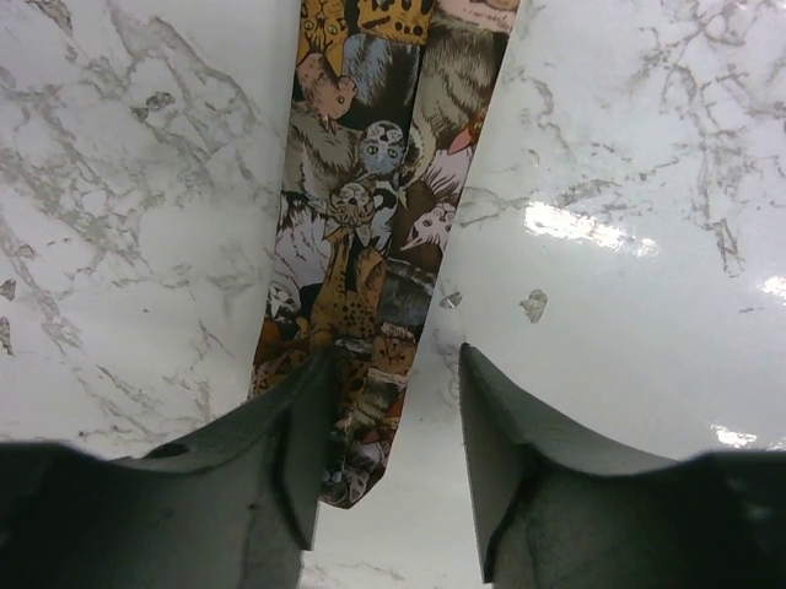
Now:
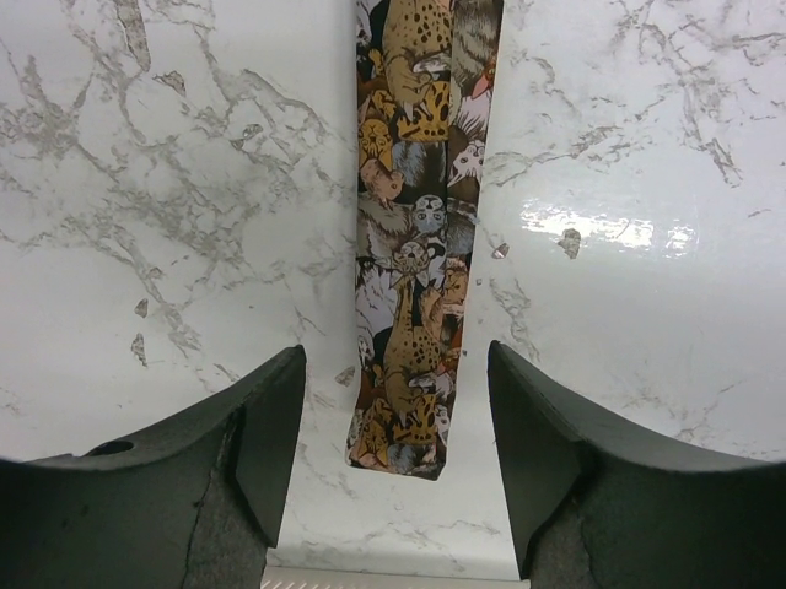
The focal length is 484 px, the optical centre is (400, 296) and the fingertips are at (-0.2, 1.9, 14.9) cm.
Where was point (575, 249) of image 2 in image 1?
[538, 313]
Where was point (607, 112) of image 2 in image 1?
[607, 163]
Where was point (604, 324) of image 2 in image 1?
[555, 396]
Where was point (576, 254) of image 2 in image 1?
[538, 318]
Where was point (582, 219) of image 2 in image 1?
[553, 281]
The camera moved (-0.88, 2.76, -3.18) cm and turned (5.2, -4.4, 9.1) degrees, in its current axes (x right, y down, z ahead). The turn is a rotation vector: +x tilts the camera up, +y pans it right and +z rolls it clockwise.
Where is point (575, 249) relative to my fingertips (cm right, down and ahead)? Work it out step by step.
Match in image 1: (538, 313)
Lens distortion: small
With the camera's turn undone = (538, 313) rotated by (-5.2, 4.4, -9.1) degrees = (584, 332)
Shift in y = 332 - 249 = 83 px
Pixels from centre = 332 - 296 = 36 px
Depth = (focal length * move down - pixels from centre * move ahead) / shift = (484 * 2.76 - 36 * (-3.18)) / 83 = (1335.84 - (-114.48)) / 83 = 1450.32 / 83 = 17.5 cm
Right of the camera = (x - centre x) * depth / focal length = (575 - 400) * 17.5 / 484 = 6.3 cm
Down from the camera = (y - centre y) * depth / focal length = (249 - 296) * 17.5 / 484 = -1.7 cm
From the fingertips = (right, down, depth) - fingertips = (6.3, -1.7, 17.5) - (-0.2, 1.9, 14.9) = (6.5, -3.6, 2.6) cm
Would closing now pinch that exact spot? no
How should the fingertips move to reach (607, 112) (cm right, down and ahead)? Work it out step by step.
Match in image 1: (607, 163)
Lens distortion: small
With the camera's turn undone = (607, 163) rotated by (-5.2, 4.4, -9.1) degrees = (626, 171)
Shift in y = 171 - 112 = 59 px
Pixels from centre = 171 - 296 = -125 px
Depth = (focal length * move down - pixels from centre * move ahead) / shift = (484 * 2.76 - (-125) * (-3.18)) / 59 = (1335.84 - 397.5) / 59 = 938.34 / 59 = 15.9 cm
Right of the camera = (x - centre x) * depth / focal length = (607 - 400) * 15.9 / 484 = 6.8 cm
Down from the camera = (y - centre y) * depth / focal length = (112 - 296) * 15.9 / 484 = -6.0 cm
From the fingertips = (right, down, depth) - fingertips = (6.8, -6.0, 15.9) - (-0.2, 1.9, 14.9) = (7.0, -7.9, 1.0) cm
Would closing now pinch that exact spot? no
